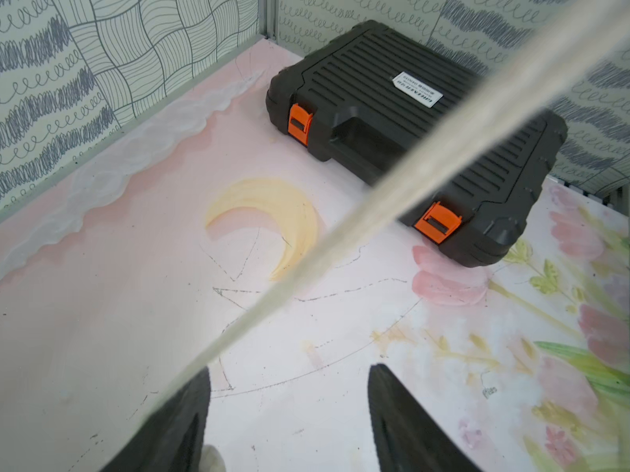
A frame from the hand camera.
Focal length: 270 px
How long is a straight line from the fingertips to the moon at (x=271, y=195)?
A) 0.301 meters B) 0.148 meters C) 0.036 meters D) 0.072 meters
A) 0.301 meters
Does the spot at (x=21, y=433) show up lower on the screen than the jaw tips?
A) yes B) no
A) yes
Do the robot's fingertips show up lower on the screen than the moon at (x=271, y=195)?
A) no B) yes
B) yes
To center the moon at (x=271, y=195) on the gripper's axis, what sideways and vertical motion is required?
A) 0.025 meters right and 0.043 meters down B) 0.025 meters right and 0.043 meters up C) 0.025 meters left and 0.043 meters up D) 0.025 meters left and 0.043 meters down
D) 0.025 meters left and 0.043 meters down
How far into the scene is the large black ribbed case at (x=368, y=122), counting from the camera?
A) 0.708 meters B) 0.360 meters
B) 0.360 meters
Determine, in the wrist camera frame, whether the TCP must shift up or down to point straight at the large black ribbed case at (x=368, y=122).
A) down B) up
B) up
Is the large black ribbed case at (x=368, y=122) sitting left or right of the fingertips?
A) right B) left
A) right
